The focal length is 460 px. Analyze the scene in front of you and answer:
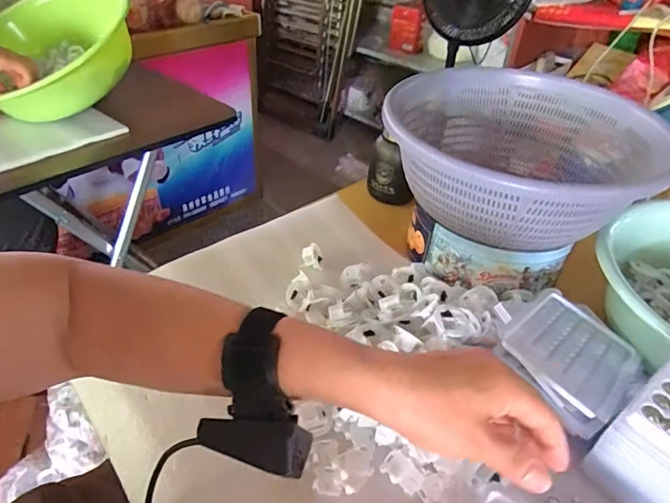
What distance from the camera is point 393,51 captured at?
222.9 centimetres

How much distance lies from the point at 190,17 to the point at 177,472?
5.006 feet

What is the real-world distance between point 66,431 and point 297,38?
6.808ft

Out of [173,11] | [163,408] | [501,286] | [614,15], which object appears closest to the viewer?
[163,408]

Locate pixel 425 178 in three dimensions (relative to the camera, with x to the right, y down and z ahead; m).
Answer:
(0.096, -0.077, 0.500)

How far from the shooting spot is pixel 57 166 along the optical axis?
29.26 inches

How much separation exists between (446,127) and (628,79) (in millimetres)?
1347

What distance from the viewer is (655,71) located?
1.43m

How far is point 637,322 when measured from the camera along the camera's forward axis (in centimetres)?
45.7

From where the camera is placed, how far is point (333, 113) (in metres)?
2.42

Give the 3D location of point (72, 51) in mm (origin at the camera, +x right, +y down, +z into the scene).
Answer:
(-550, -419, 953)

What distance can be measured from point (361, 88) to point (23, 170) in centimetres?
191.1

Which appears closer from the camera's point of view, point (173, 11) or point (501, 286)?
point (501, 286)

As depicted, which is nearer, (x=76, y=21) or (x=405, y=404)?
(x=405, y=404)

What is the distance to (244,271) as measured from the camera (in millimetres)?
538

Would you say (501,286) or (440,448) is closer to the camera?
(440,448)

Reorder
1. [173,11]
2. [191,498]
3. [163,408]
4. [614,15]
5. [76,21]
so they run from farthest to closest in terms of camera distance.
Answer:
[614,15] → [173,11] → [76,21] → [163,408] → [191,498]

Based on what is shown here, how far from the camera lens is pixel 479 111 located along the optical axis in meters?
0.61

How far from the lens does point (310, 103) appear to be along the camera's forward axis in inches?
92.14

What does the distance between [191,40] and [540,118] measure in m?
1.17

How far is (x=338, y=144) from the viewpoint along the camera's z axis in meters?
2.45

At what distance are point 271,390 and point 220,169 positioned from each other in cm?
153.5

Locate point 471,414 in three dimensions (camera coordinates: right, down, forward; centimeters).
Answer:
(7.5, 9.1, 26.1)
